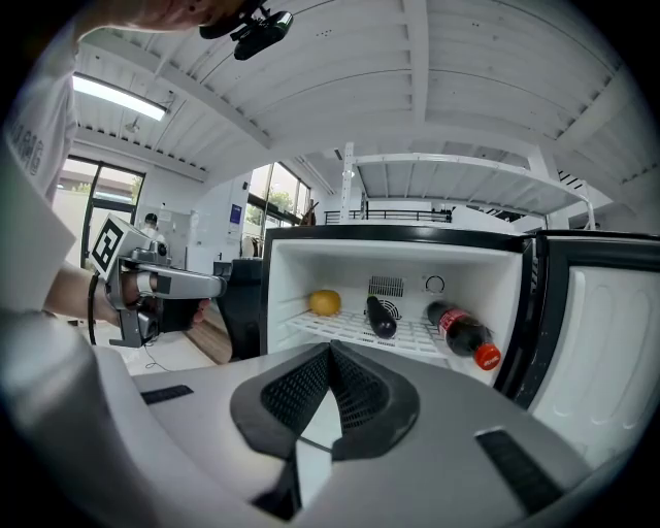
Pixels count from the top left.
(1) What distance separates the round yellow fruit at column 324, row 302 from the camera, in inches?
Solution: 13.0 inches.
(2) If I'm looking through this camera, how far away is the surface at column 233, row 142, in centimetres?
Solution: 172.0 centimetres.
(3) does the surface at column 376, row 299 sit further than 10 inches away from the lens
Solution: Yes.
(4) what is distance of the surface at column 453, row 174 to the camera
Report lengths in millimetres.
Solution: 759 millimetres.
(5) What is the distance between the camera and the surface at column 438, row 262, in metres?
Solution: 0.309 metres.
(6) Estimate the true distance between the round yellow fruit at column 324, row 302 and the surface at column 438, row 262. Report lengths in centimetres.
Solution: 27.1 centimetres.
